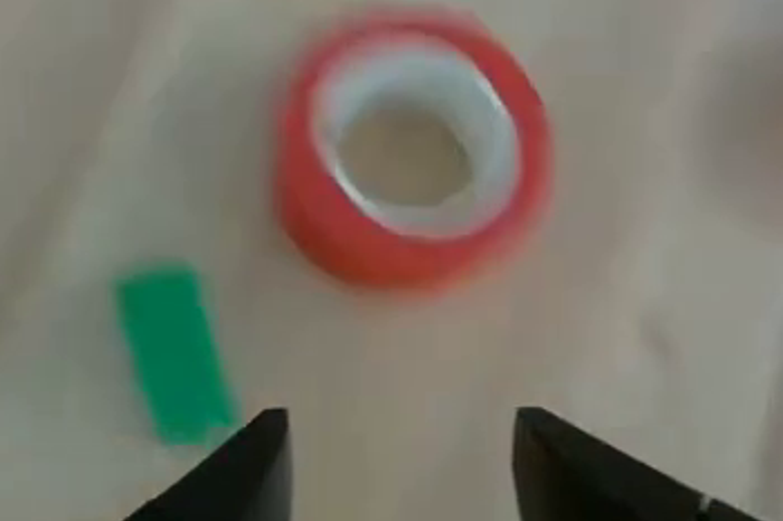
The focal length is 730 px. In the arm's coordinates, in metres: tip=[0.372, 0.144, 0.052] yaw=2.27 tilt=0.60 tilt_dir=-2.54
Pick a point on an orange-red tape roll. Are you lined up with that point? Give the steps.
Orange-red tape roll: pixel (421, 57)
Going straight down, the gripper lands at: (379, 471)
Error right in the picture ≈ 0.008 m
Error up in the picture ≈ 0.090 m
Picture right, in the arm's axes = (cos(yaw), sin(yaw)) = (cos(2.27), sin(2.27)) = (-0.644, 0.765)
Picture up, in the arm's axes = (-sin(yaw), cos(yaw)) = (-0.765, -0.644)
Move = error right × picture right + error up × picture up = 0.008 × (-0.644, 0.765) + 0.090 × (-0.765, -0.644) = (-0.074, -0.052) m
Target = tip + move = (0.372, 0.144) + (-0.074, -0.052) = (0.298, 0.092) m
Length of the move = √((-0.074)² + (-0.052)²) = 0.090 m
Lined up (within 0.02 m)? 0.090 ≥ 0.02, so no
